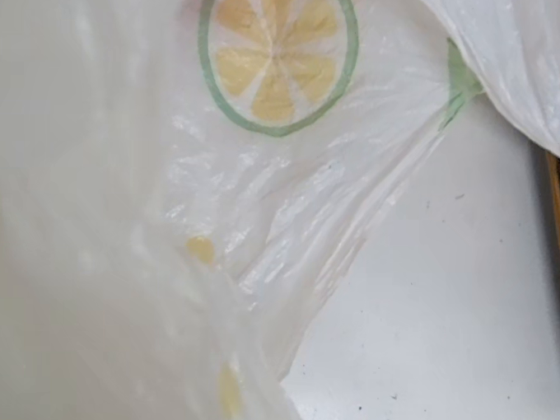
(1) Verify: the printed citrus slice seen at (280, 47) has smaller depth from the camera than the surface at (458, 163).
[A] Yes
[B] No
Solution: A
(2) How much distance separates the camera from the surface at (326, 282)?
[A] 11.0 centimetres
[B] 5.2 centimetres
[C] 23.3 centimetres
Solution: C
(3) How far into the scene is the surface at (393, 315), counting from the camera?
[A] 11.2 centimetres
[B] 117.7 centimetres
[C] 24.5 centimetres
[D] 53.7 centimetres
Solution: C
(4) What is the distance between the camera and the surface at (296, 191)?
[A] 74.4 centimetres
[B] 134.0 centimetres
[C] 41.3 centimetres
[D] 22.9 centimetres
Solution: D
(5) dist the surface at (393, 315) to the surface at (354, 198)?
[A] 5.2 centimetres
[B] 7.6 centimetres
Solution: A
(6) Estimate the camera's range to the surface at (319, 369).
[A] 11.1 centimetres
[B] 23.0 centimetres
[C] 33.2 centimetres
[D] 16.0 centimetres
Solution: B
